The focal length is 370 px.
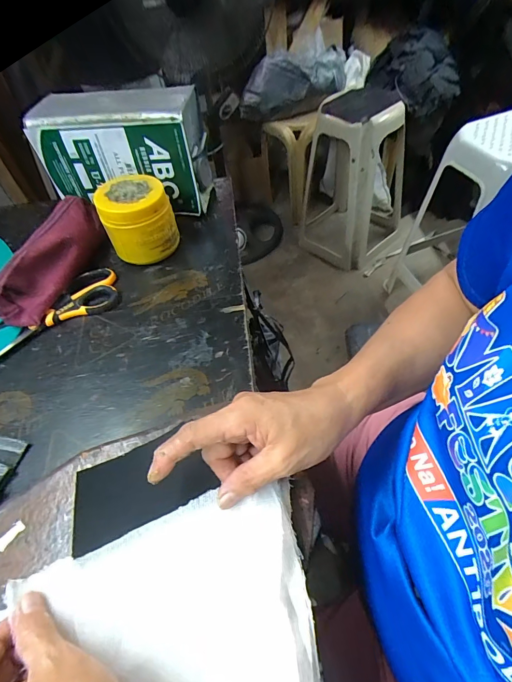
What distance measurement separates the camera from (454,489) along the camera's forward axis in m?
0.242

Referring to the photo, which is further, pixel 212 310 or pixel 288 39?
pixel 288 39

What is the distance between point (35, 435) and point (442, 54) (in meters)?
1.664

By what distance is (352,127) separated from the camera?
46.62 inches

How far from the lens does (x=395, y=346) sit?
12.78 inches

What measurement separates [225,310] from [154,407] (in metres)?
0.149

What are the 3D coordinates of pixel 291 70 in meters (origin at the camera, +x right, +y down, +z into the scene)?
(0.132, -0.997, 1.357)

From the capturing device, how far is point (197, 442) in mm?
260

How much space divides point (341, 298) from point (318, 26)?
0.980 metres

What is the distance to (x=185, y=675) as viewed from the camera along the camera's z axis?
0.233 metres

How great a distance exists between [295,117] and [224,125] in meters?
0.269

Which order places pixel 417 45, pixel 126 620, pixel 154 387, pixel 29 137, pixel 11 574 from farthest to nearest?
1. pixel 417 45
2. pixel 29 137
3. pixel 154 387
4. pixel 11 574
5. pixel 126 620

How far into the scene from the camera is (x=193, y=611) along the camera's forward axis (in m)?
0.252

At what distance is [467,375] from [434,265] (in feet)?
4.437

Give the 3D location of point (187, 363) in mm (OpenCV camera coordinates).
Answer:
(-78, 26, 420)

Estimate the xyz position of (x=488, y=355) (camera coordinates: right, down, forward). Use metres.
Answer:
(0.136, 0.009, 0.216)

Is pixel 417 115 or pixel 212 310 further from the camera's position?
pixel 417 115

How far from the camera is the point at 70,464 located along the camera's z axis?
0.337 meters

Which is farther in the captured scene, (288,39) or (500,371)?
(288,39)

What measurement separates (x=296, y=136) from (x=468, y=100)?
26.58 inches

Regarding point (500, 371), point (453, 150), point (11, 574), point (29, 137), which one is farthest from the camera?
point (453, 150)

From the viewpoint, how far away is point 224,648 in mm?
239

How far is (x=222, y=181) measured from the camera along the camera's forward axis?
65.3 cm
